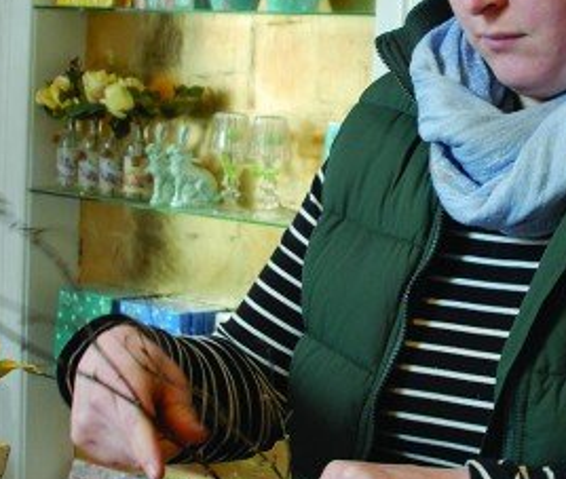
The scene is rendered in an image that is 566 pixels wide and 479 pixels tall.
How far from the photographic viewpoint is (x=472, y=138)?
148 cm

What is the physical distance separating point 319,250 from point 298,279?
7cm

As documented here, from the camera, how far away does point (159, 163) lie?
3.38 metres

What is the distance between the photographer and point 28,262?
354 cm

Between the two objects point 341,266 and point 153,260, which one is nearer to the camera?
point 341,266

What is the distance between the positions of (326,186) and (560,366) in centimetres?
36

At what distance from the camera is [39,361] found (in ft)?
11.9

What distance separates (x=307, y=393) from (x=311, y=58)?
69.0 inches

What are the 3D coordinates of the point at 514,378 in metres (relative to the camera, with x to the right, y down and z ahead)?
(0.20, 0.12, 1.41)

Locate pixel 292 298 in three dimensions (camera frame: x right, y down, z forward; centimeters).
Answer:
(1, 6, 168)

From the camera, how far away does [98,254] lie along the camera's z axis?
3664 mm

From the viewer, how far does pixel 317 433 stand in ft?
5.13

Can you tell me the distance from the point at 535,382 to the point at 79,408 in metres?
0.39

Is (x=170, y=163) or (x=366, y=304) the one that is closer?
(x=366, y=304)

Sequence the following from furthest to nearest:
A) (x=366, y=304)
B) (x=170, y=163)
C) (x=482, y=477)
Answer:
(x=170, y=163) → (x=366, y=304) → (x=482, y=477)

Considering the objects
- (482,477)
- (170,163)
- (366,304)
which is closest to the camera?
(482,477)

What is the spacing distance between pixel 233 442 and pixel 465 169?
34cm

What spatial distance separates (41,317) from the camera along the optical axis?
11.8ft

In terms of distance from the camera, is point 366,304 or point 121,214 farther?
point 121,214

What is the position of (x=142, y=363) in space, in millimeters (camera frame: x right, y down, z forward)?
(-123, 109, 1424)

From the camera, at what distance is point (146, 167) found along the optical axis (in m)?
3.42

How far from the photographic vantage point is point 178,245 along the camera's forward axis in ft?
11.7

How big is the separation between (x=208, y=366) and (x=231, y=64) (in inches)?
74.8
